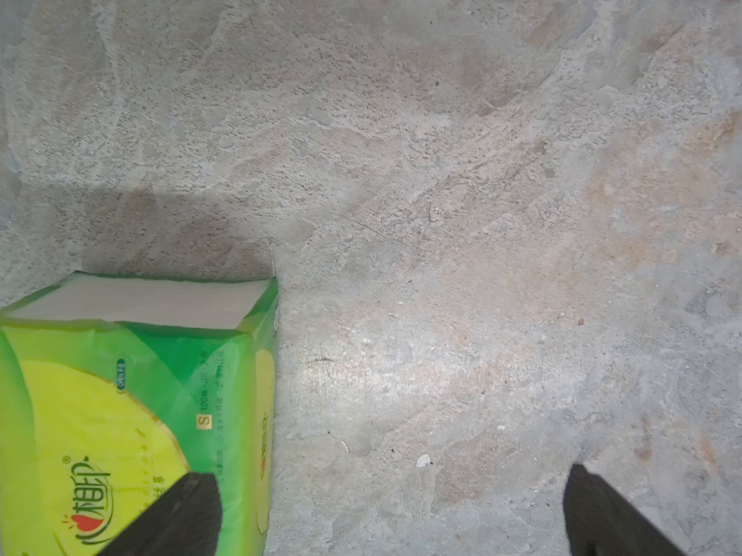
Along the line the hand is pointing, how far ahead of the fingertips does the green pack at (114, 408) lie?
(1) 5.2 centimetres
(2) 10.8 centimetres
1
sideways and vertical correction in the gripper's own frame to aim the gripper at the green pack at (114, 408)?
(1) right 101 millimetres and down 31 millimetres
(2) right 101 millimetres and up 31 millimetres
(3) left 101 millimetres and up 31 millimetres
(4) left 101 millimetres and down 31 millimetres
4
